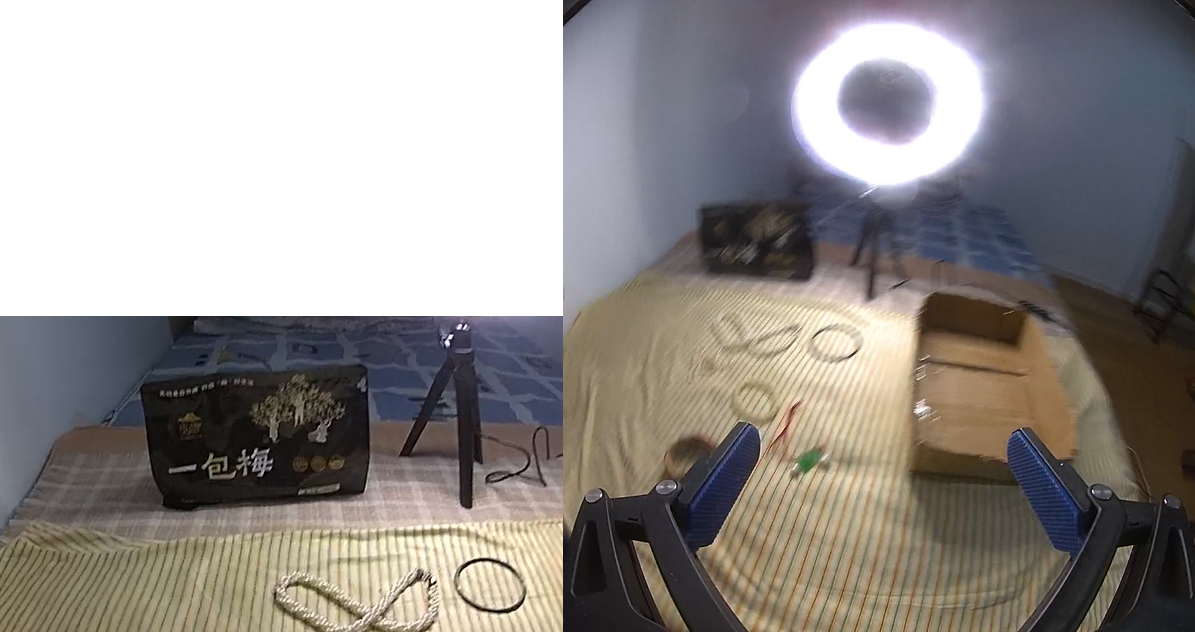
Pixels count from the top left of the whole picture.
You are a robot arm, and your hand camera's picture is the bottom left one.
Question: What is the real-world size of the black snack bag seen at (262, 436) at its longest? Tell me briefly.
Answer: About 23.7cm, I think.

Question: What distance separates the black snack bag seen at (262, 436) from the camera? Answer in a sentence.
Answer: It's about 51.2cm away.

